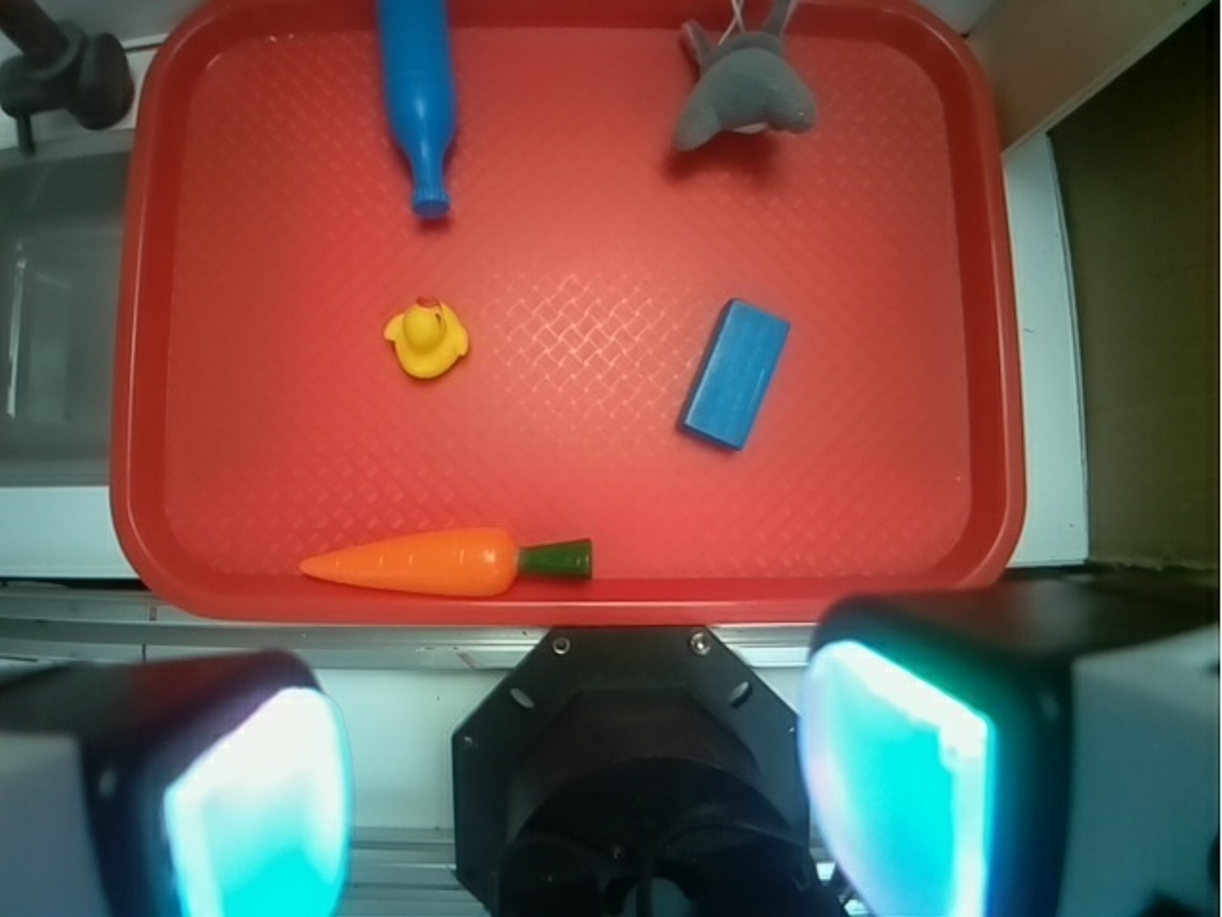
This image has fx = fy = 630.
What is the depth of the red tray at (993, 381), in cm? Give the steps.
Actual size ≈ 41.1 cm
Edge pixels: (119, 313), (1014, 313)
Size in pixels = 1014 - 119 = 895 px
Depth = focal length · actual size / size in pixels = 630 · 41.1 / 895 = 28.9 cm
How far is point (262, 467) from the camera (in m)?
0.283
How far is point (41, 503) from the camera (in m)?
0.284
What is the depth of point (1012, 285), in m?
0.281
